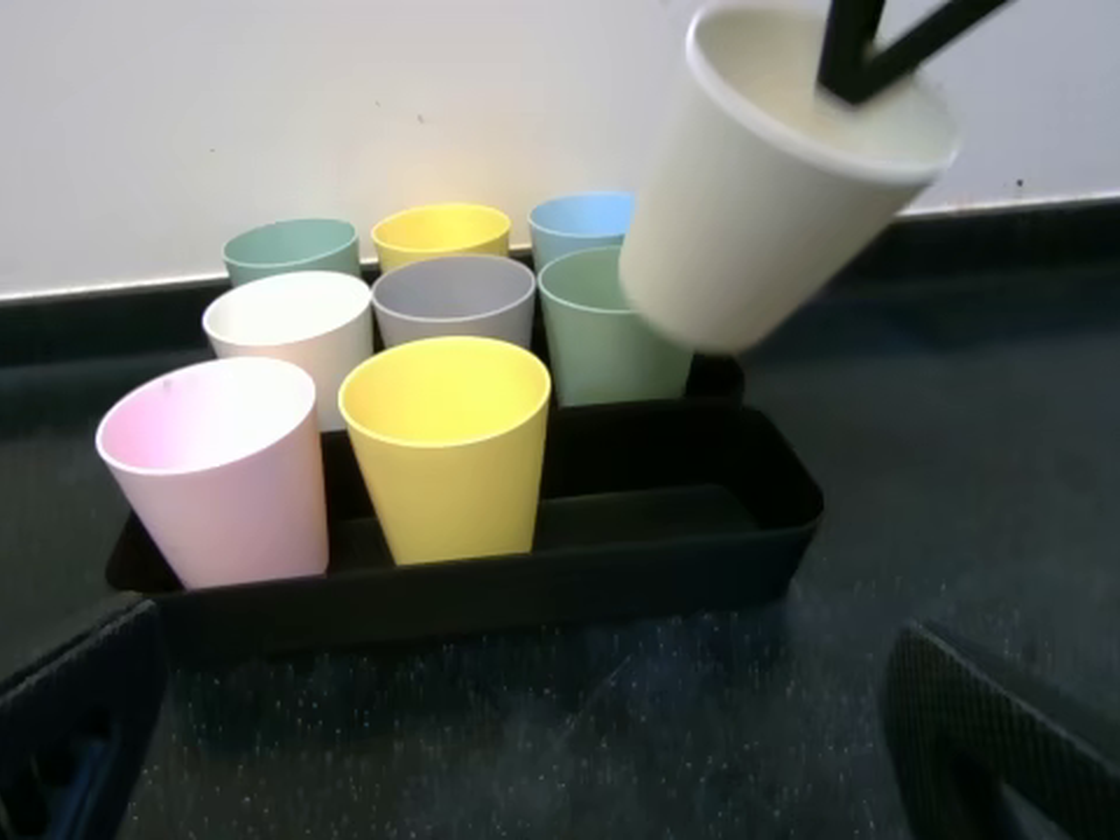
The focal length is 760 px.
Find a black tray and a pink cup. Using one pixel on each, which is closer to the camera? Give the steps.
Black tray: at (687, 549), depth ≈ 26.1 cm
Pink cup: at (213, 467), depth ≈ 23.7 cm
Comparison: 23.7 < 26.1
Closer to the camera: pink cup
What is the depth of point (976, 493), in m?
0.331
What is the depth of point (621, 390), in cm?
32.7
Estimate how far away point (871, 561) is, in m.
0.305
